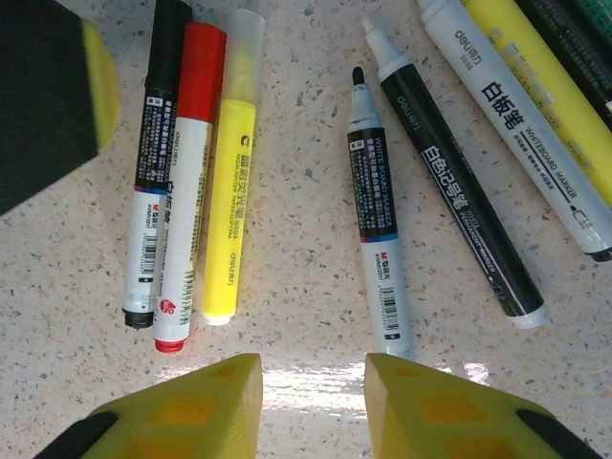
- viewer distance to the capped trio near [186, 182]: 16.0 centimetres
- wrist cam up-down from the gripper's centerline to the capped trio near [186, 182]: 2.1 centimetres up
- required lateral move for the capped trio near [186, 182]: Left
